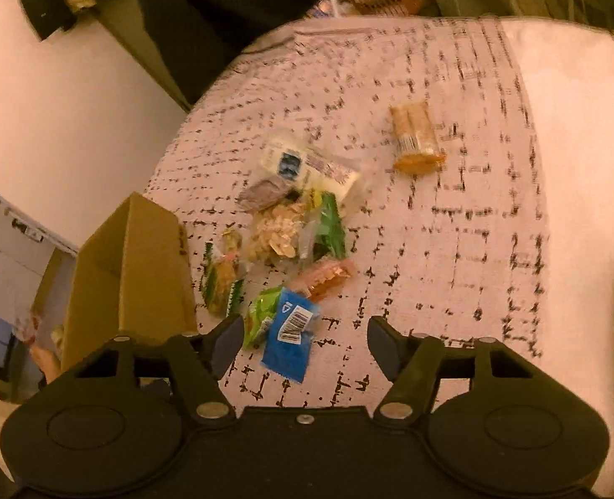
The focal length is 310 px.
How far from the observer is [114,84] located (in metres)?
1.147

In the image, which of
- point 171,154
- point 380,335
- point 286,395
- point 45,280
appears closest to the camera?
point 380,335

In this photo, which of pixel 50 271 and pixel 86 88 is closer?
pixel 86 88

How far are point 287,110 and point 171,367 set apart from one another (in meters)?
0.406

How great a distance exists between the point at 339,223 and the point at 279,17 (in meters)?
0.475

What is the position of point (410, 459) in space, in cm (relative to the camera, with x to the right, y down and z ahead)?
(1.8, 3.6, 4.3)

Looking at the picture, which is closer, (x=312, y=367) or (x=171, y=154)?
(x=312, y=367)

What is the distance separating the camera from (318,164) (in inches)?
10.84

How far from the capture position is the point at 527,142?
21.5 cm

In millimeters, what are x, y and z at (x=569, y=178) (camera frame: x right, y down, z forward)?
(217, -58, 185)

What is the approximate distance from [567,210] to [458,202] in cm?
9.4

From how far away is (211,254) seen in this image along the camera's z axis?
0.318 meters

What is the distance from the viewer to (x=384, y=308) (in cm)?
21.8

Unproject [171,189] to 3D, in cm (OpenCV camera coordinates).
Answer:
(-22.6, -9.9, 47.9)

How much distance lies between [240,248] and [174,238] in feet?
0.319

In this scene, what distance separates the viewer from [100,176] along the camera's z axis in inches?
46.85

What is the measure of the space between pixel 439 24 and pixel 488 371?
0.479 meters

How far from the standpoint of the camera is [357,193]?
0.272 metres

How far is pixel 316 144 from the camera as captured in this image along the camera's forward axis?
35.0 cm

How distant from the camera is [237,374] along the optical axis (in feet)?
0.851

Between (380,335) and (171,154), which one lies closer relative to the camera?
(380,335)

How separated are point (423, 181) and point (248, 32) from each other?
19.38 inches

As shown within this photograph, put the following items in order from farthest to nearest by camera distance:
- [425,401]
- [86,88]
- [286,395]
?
1. [86,88]
2. [286,395]
3. [425,401]
